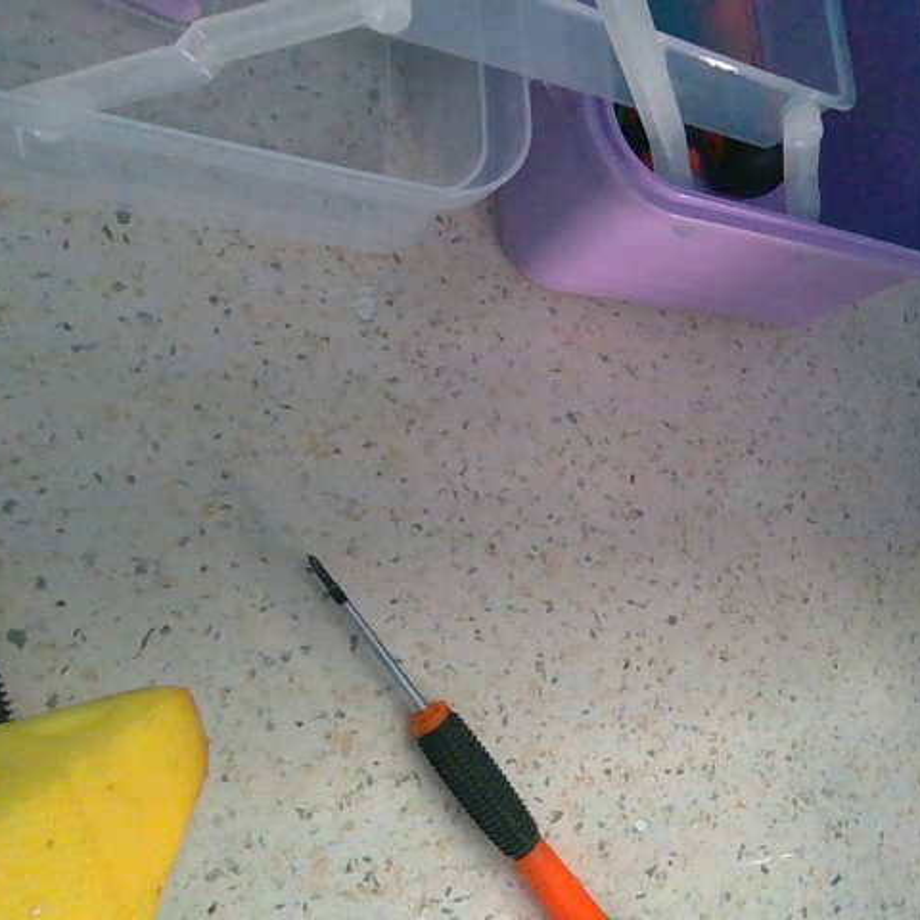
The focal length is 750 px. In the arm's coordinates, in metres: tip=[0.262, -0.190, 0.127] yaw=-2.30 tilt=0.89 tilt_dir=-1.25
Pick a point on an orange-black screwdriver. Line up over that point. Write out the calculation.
Orange-black screwdriver: at (478, 784)
Going straight down, the gripper lands at: (336, 696)
Gap right in the image ≈ 0.035 m
Gap up in the image ≈ -0.021 m
Image right, in the arm's axes = (cos(yaw), sin(yaw)) = (cos(-2.30), sin(-2.30)) = (-0.666, -0.746)
Image up, in the arm's axes = (-sin(yaw), cos(yaw)) = (0.746, -0.666)
Move = gap right × image right + gap up × image up = 0.035 × (-0.666, -0.746) + (-0.021) × (0.746, -0.666) = (-0.039, -0.012) m
New position = tip + move = (0.262, -0.190) + (-0.039, -0.012) = (0.223, -0.202) m
Length of the move = √((-0.039)² + (-0.012)²) = 0.041 m
Lined up before the move (within 0.02 m)? 0.041 ≥ 0.02, so no
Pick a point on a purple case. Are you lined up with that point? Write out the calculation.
Purple case: at (593, 225)
Going straight down, the gripper lands at: (336, 696)
Gap right in the image ≈ 0.047 m
Gap up in the image ≈ 0.125 m
Image right, in the arm's axes = (cos(yaw), sin(yaw)) = (cos(-2.30), sin(-2.30)) = (-0.666, -0.746)
Image up, in the arm's axes = (-sin(yaw), cos(yaw)) = (0.746, -0.666)
Move = gap right × image right + gap up × image up = 0.047 × (-0.666, -0.746) + 0.125 × (0.746, -0.666) = (0.062, -0.118) m
New position = tip + move = (0.262, -0.190) + (0.062, -0.118) = (0.324, -0.308) m
Length of the move = √(0.062² + (-0.118)²) = 0.133 m
Lined up (within 0.02 m)? 0.133 ≥ 0.02, so no
